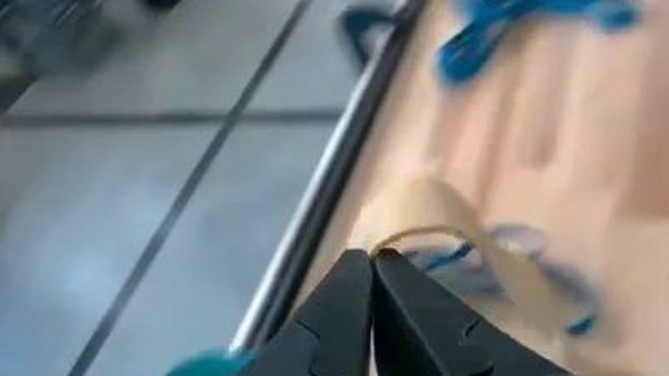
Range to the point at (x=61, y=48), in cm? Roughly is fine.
about 339 centimetres
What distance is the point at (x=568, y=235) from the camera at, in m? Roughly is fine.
about 0.41 metres
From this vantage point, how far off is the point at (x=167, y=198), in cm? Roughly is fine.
about 222 centimetres
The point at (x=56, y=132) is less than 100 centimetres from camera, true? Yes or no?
no
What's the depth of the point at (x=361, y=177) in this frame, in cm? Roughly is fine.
about 54 centimetres
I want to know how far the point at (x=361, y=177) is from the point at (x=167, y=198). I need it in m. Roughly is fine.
about 1.83 metres
